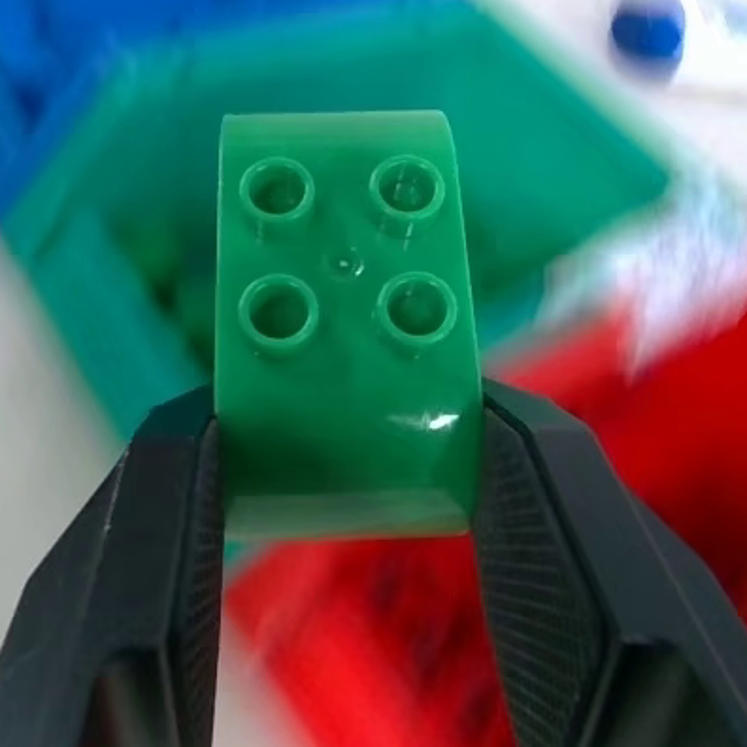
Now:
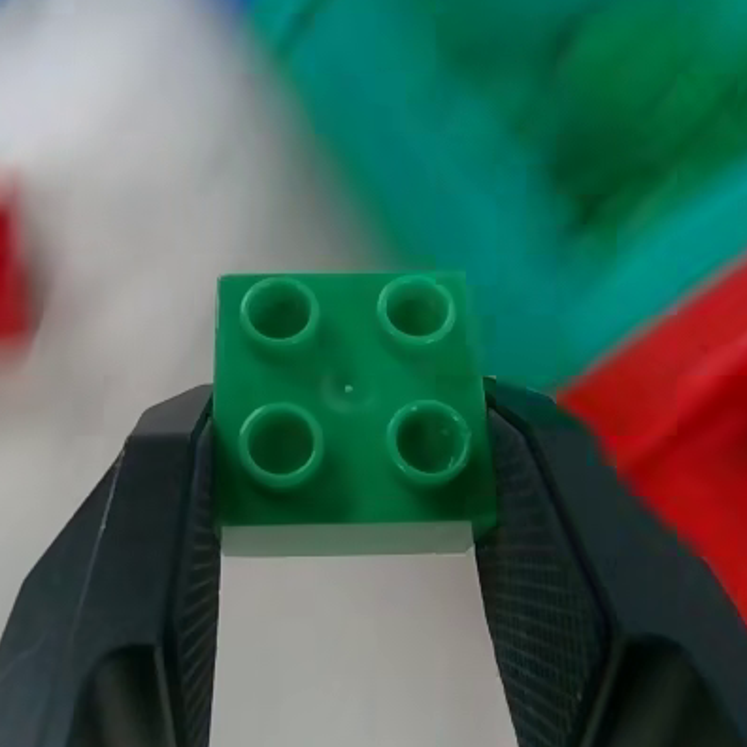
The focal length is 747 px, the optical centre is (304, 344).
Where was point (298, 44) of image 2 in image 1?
[51, 269]
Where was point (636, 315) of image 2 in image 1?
hidden
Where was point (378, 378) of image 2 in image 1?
moved
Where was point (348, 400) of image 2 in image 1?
moved
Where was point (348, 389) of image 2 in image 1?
moved
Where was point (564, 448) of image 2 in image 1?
on the gripper
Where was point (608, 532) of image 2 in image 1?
on the gripper
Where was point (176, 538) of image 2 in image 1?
on the gripper
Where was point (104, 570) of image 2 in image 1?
on the gripper
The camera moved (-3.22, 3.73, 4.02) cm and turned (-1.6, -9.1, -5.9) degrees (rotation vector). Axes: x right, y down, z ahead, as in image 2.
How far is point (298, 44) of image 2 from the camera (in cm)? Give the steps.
In image 1: (51, 269)
Lens distortion: small
Corrected for the turn = (51, 269) rotated by (1.6, 9.1, 5.9) degrees = (186, 232)
Parallax in y = 232 − 44 = 188 px
Pixels from centre = 232 − 344 = -112 px
Depth = (focal length × move down − pixels from centre × move ahead) / parallax = (747 × 3.73 − (-112) × 4.02) / 188 = (2786.31 − (-450.24)) / 188 = 3236.55 / 188 = 17.2 cm
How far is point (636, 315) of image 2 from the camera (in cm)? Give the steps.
In image 1: hidden, so can't triangulate
Estimated depth ≈ 11.5 cm
